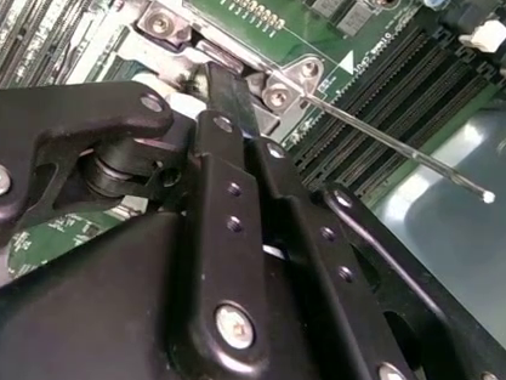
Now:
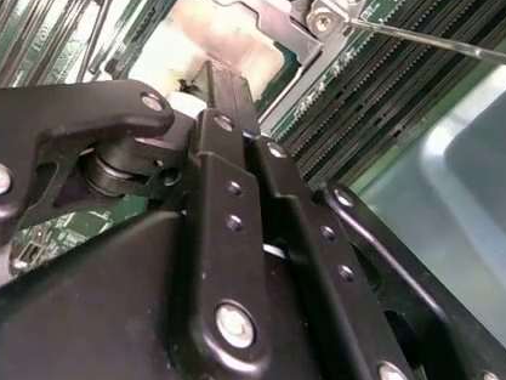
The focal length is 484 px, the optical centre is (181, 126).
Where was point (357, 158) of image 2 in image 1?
hidden
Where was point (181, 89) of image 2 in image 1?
hidden
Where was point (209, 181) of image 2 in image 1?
on the gripper
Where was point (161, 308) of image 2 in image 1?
on the gripper
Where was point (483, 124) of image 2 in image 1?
[442, 191]
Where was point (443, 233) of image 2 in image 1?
hidden
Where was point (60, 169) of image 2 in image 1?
on the gripper
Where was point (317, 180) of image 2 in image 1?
hidden
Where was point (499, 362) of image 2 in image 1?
on the gripper
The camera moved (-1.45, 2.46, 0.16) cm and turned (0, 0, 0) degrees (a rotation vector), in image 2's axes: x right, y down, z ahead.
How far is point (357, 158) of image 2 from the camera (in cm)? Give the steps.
In image 1: hidden, so can't triangulate
Depth ≈ 19.3 cm
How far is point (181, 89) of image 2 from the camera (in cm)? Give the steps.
In image 1: hidden, so can't triangulate
Depth ≈ 16.6 cm
